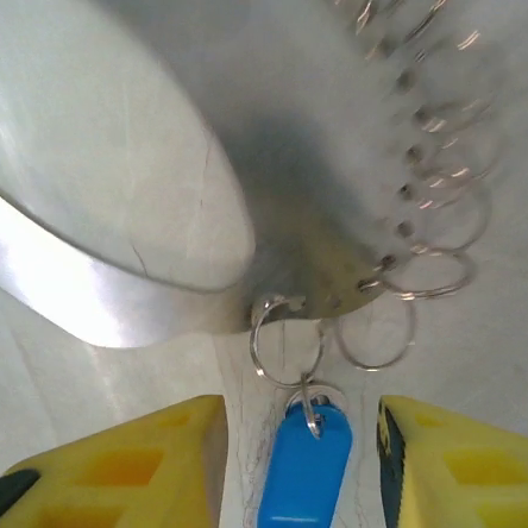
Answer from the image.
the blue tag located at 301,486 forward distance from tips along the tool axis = 1.7 centimetres.
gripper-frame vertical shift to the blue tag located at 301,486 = Down by 4.4 centimetres.
